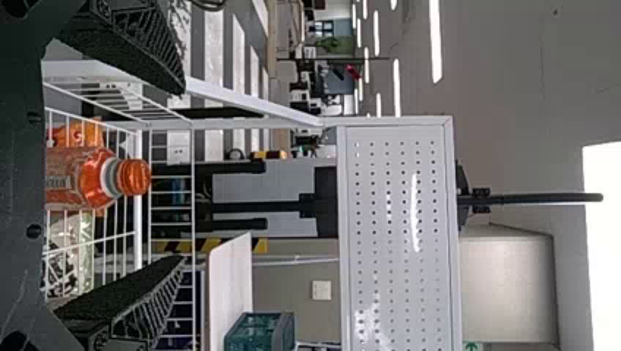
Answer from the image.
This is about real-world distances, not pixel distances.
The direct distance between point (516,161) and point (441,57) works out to 2.0 m.
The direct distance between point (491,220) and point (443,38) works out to 2.4 m.
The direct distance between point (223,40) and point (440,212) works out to 3.8 m.
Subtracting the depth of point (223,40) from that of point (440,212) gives -3.2 m.
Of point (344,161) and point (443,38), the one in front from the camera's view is point (344,161).
